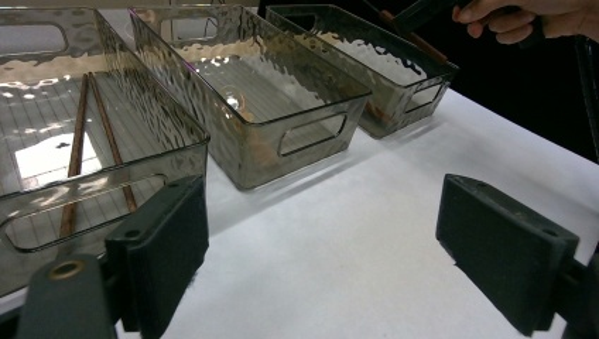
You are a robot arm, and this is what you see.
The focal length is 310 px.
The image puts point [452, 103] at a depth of 20.5 inches.
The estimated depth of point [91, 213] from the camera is 9.0 inches.
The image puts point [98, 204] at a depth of 9.3 inches.
